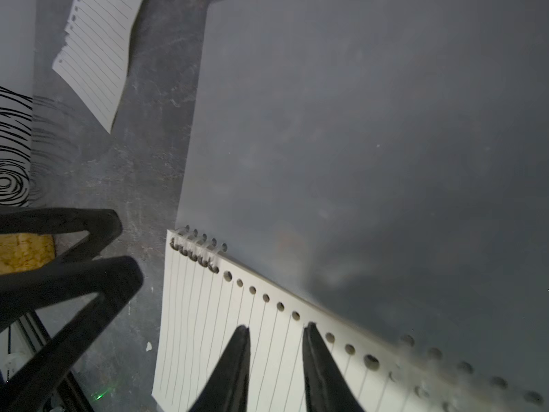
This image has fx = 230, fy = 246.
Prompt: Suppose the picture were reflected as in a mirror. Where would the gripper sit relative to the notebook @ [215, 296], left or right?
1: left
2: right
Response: 1

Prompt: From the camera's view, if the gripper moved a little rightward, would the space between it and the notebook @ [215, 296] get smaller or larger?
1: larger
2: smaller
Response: 1

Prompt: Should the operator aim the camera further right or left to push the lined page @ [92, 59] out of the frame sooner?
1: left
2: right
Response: 2

